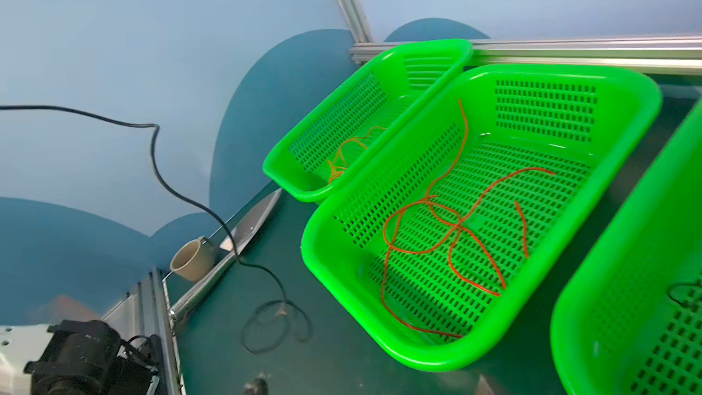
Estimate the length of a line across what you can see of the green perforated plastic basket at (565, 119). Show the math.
Physical size ≈ 38.1 cm
Edges: (359, 321), (623, 69)
Size in the image = √((623 - 359)² + (321 - 69)²) = 365 px
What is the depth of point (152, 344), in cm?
53.9
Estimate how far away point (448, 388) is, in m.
0.312
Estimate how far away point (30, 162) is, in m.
0.564
